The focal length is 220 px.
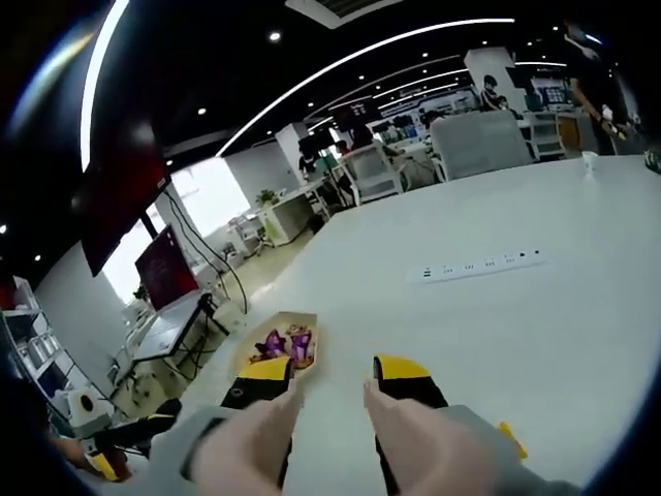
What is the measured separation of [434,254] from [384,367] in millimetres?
400

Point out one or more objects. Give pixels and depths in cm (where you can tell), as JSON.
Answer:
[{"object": "tray", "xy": [310, 333]}, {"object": "white power strip", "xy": [480, 267], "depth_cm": 33.3}]

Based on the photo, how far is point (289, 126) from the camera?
16.919 feet

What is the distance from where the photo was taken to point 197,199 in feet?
13.658

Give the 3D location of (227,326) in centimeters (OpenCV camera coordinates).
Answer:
(-25.8, 17.1, 46.8)

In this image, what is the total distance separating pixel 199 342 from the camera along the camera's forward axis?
2.090 m

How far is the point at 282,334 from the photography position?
1.402 feet

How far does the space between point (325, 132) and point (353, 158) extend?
1.906 meters

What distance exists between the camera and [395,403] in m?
0.064

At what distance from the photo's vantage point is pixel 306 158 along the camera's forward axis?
3890mm

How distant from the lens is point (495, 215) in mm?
438

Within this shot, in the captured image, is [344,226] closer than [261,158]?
Yes

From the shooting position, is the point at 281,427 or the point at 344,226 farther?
the point at 344,226

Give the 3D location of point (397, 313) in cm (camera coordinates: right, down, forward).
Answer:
(10.6, 9.7, 35.0)

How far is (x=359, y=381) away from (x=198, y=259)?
474.3 cm

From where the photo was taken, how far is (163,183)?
0.377 metres

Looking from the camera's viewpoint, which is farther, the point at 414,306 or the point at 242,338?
the point at 242,338

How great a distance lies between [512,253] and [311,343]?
409mm
